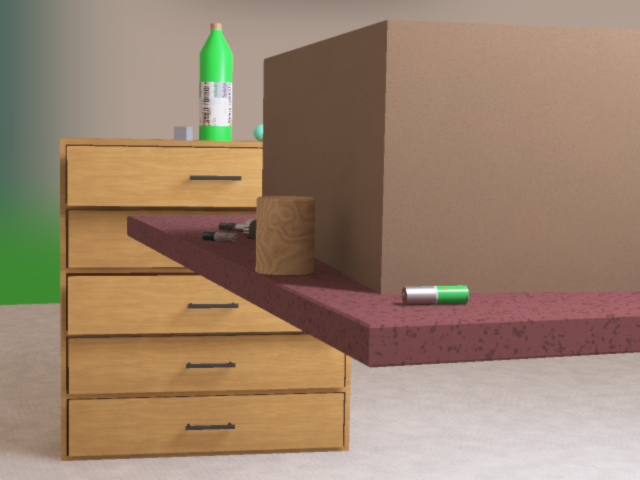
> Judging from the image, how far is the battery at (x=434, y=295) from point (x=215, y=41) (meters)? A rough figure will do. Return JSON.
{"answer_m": 2.3}
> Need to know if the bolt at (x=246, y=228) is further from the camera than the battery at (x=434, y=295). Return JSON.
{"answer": true}
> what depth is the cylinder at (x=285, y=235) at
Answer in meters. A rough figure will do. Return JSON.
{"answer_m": 1.0}
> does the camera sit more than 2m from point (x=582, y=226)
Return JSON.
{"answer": false}
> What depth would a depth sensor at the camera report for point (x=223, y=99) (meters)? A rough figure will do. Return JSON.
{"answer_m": 3.1}
